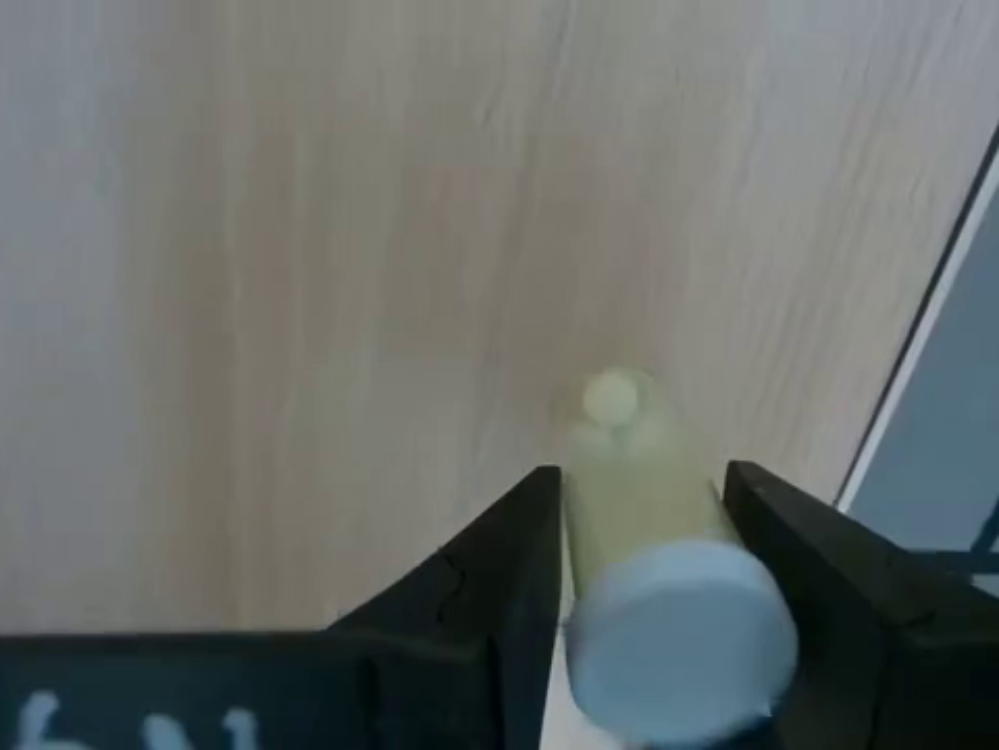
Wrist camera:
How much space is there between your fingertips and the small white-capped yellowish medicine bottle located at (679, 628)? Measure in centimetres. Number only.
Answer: 3.7
